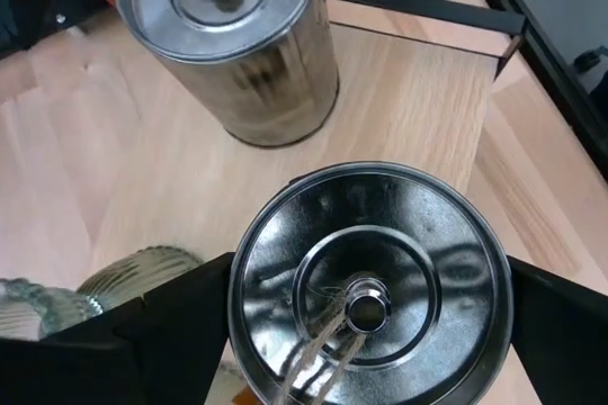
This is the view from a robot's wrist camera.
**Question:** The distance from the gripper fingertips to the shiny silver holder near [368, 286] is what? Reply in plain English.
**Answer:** About 2 cm from the shiny silver holder near [368, 286].

